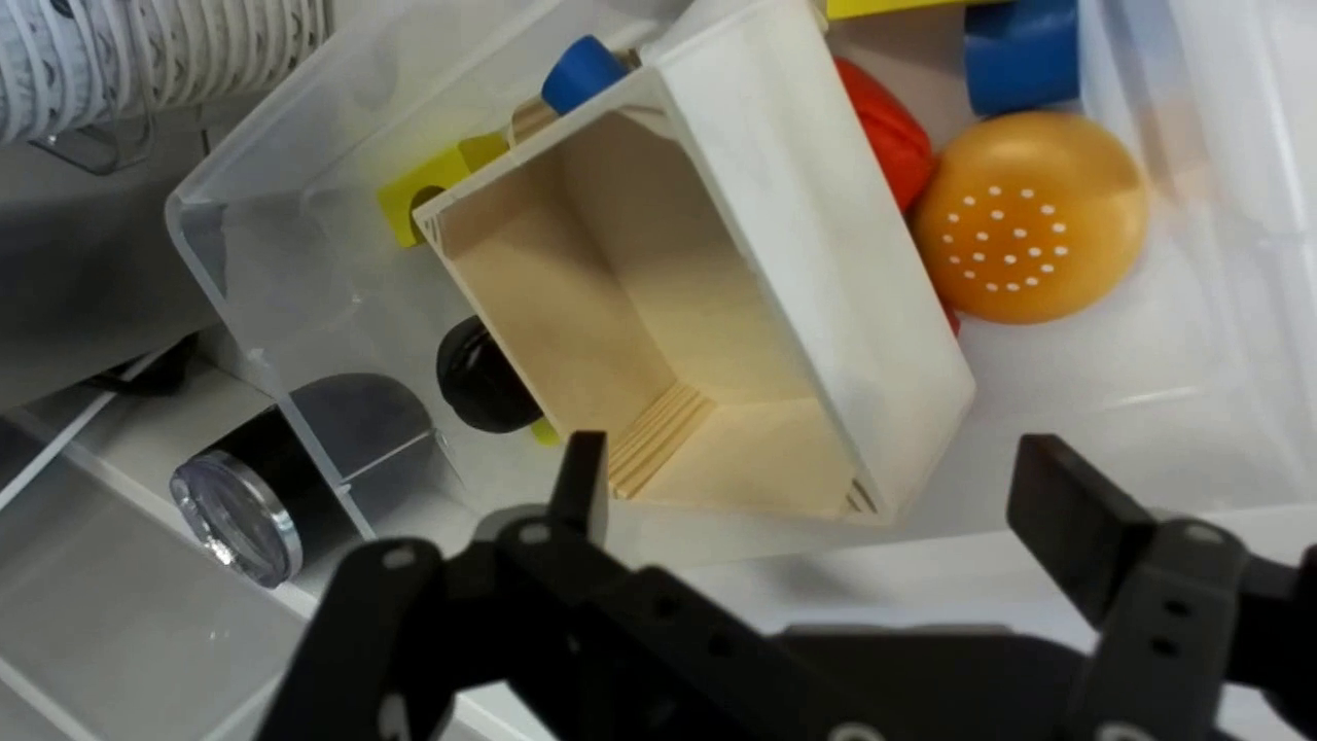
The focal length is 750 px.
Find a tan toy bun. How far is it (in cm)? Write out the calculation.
Pixel: (1029, 215)
Edge pixels: (990, 119), (1074, 313)
Apparent size = √((1074 − 990)² + (313 − 119)²) = 211 px
Physical size ≈ 6.8 cm
Distance = focal length × physical size / apparent size = 750 × 6.8 / 211 = 24.2 cm
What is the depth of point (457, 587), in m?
0.110
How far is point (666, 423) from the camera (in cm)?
30.7
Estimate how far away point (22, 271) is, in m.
0.396
